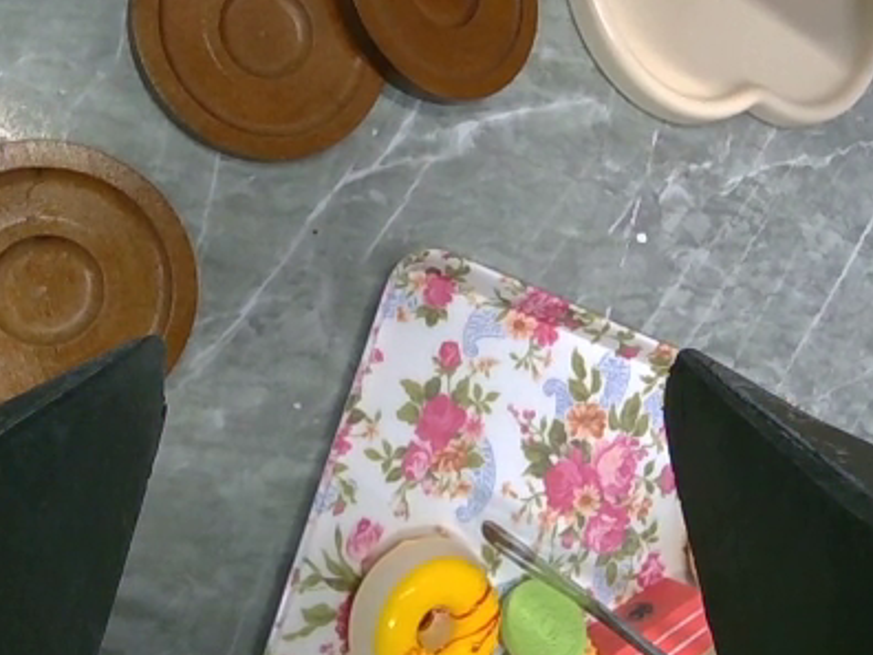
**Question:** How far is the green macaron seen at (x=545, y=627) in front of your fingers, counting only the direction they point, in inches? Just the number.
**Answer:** 1.7

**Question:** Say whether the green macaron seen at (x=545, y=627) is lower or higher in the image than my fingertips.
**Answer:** lower

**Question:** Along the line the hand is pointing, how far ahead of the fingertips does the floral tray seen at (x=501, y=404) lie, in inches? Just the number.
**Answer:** 5.1

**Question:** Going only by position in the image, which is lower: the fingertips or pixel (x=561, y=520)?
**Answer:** pixel (x=561, y=520)

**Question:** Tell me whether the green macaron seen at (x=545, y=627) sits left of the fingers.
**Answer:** no

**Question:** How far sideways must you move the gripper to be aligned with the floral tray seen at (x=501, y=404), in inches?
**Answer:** 1.2 right

